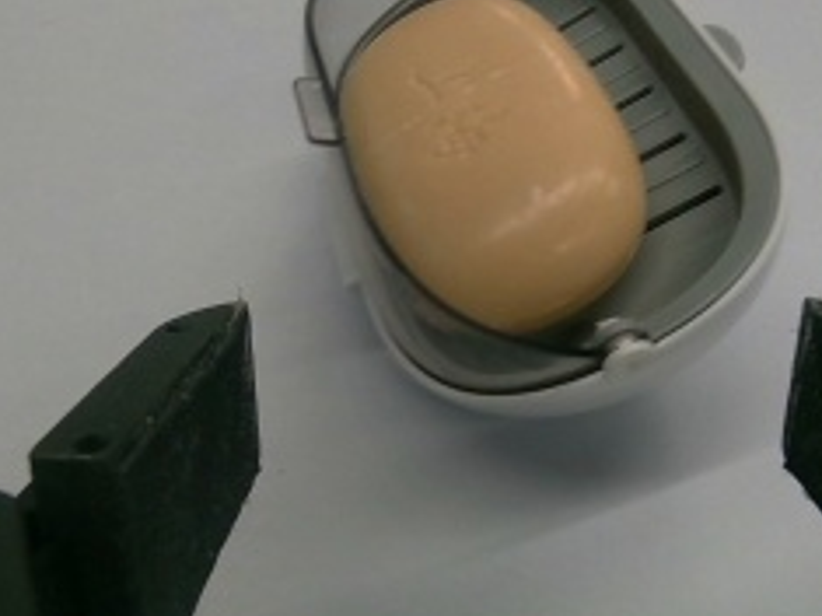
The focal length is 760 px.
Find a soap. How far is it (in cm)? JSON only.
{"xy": [494, 166], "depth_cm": 14.6}
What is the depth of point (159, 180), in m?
0.226
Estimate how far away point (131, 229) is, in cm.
21.5
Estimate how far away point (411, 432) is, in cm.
17.9
